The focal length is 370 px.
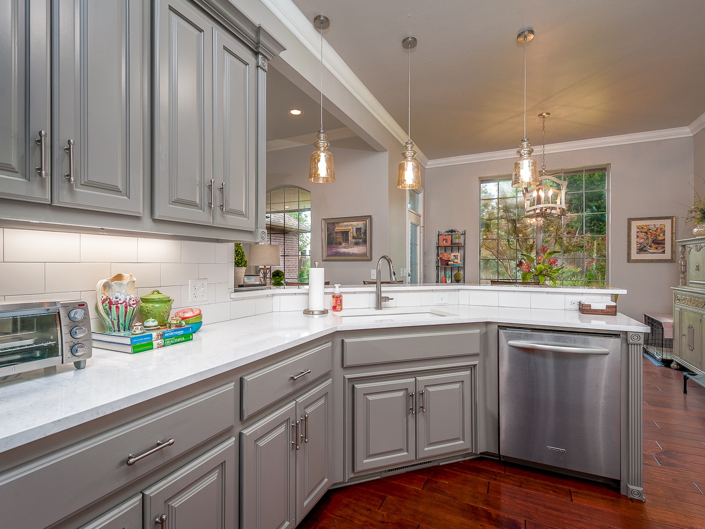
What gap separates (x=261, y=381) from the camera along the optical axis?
1.33 meters

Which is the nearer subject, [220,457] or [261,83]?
[220,457]

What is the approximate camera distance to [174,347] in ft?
4.55

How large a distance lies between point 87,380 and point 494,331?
1944 mm

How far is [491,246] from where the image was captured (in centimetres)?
588

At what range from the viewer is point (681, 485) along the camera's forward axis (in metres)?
1.98

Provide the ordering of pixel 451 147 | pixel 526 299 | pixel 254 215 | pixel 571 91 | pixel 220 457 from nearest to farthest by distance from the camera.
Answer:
pixel 220 457
pixel 254 215
pixel 526 299
pixel 571 91
pixel 451 147

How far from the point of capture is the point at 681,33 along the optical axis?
2.83 meters

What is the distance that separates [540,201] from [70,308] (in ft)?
14.0

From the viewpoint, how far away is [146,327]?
4.70 feet

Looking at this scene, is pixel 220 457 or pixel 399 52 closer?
pixel 220 457

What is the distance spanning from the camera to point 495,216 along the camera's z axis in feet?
19.3

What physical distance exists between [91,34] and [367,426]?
197 cm

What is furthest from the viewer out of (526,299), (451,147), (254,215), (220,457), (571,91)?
(451,147)

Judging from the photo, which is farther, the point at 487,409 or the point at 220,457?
the point at 487,409

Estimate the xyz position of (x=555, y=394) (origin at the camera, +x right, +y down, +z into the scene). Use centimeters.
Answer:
(112, 72, 203)

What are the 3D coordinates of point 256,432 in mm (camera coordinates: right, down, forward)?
(-342, 596, 1303)

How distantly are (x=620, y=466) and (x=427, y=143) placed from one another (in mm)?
4391

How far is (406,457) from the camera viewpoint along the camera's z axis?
202 cm

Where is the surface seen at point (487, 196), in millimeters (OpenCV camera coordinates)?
(2191, -1105, 5934)

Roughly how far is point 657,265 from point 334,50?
496 cm

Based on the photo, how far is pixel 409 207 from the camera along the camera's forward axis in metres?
5.54

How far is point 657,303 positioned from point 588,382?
408cm
